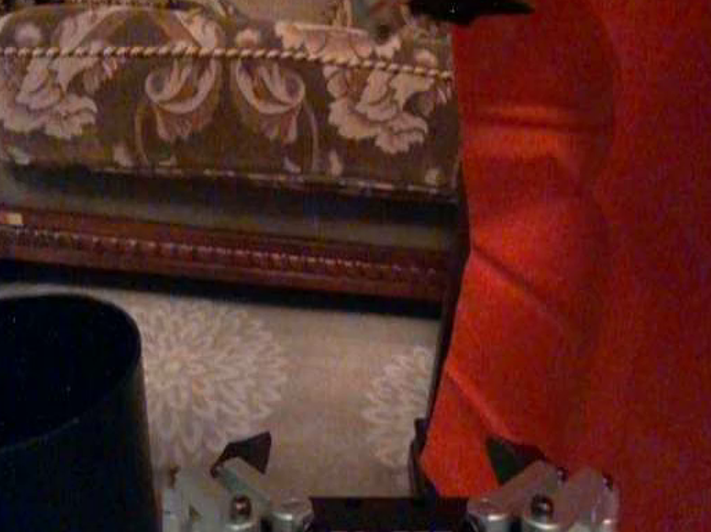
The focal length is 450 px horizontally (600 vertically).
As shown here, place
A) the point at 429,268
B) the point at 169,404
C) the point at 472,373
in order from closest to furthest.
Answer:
the point at 472,373
the point at 169,404
the point at 429,268

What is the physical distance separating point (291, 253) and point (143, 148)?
32.6 cm

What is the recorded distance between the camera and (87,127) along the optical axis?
0.817 m

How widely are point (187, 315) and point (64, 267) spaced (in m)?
0.339

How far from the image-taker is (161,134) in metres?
0.826

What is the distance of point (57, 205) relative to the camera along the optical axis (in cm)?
94.3

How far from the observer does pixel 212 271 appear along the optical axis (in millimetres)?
981

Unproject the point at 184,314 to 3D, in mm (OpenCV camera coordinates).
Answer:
(-394, 85, 1029)

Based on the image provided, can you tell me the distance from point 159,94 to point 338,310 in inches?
20.80

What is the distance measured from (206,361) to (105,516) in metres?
0.504

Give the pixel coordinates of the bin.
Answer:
[22, 442]

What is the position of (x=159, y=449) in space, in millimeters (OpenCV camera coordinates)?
(-321, 226, 720)

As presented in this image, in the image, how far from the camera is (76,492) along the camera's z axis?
0.379m

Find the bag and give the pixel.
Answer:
[624,303]

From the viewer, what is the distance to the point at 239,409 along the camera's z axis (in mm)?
813

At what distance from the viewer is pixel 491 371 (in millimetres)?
342

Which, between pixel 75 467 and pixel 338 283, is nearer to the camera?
pixel 75 467

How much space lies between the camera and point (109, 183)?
928 millimetres

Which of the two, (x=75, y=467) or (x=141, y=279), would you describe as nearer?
(x=75, y=467)
